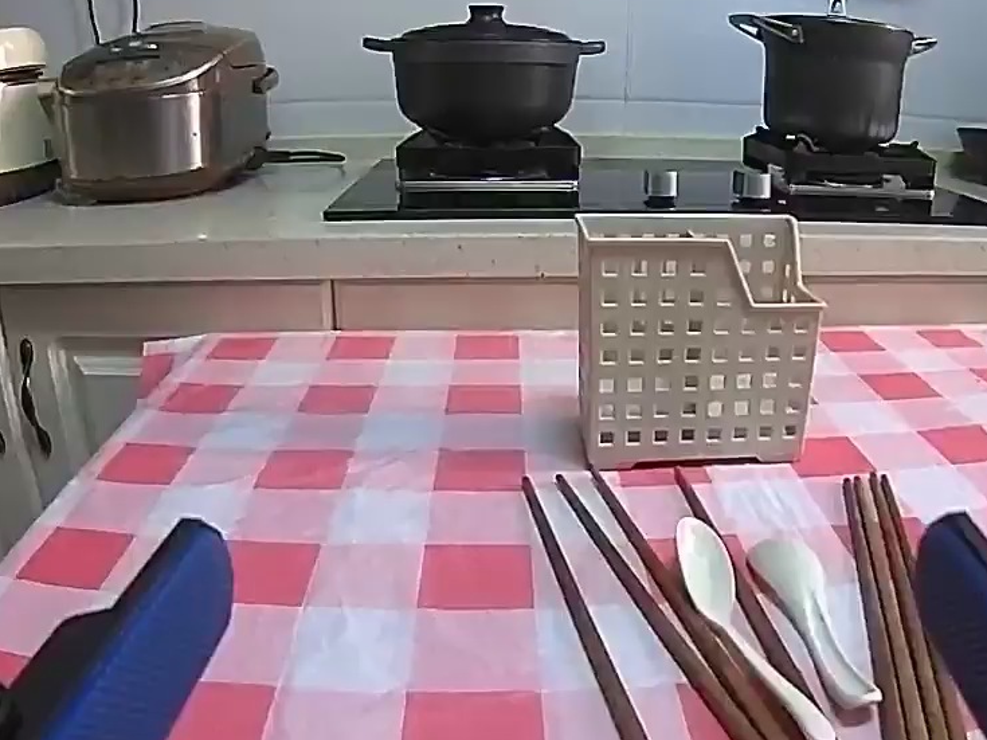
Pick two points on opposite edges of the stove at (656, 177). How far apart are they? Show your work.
Actual size ≈ 73.3 cm
Edge pixels: (366, 174), (935, 180)
Apparent size = √((935 - 366)² + (180 - 174)²) = 569 px
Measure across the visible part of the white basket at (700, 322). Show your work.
Actual size ≈ 14.6 cm
Edge pixels: (581, 342), (817, 338)
Apparent size = √((817 - 581)² + (342 - 338)²) = 236 px
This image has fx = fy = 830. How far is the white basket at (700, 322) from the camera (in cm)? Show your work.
Depth = focal length · actual size / apparent size = 830 · 14.6 / 236 = 51.3 cm
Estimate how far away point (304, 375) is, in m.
0.658
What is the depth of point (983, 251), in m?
0.788
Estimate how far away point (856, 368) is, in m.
0.692
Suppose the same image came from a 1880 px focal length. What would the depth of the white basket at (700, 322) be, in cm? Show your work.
Depth = focal length · actual size / apparent size = 1880 · 14.6 / 236 = 116.3 cm
